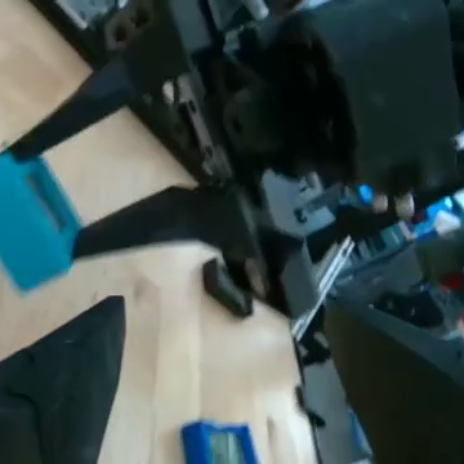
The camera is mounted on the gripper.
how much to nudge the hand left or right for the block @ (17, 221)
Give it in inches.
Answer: left 2.5
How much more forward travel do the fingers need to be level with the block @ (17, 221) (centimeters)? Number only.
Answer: 3.1
